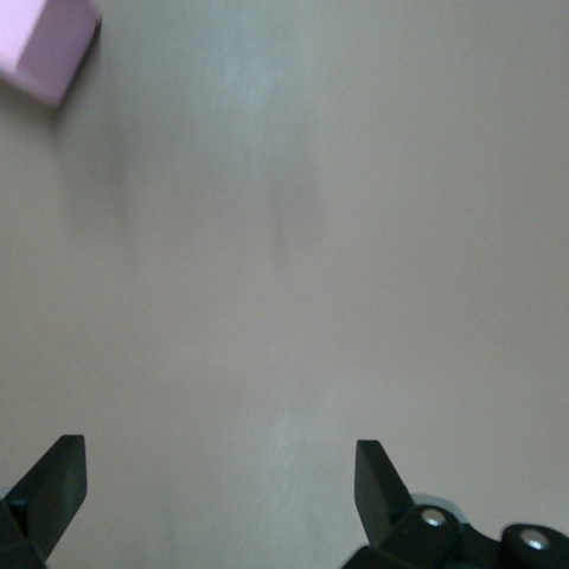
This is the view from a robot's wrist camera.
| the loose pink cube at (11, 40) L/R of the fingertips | left |
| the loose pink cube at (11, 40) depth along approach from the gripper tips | 3.6 in |
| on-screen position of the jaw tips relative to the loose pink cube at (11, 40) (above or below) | below |
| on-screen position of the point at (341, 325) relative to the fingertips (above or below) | above |
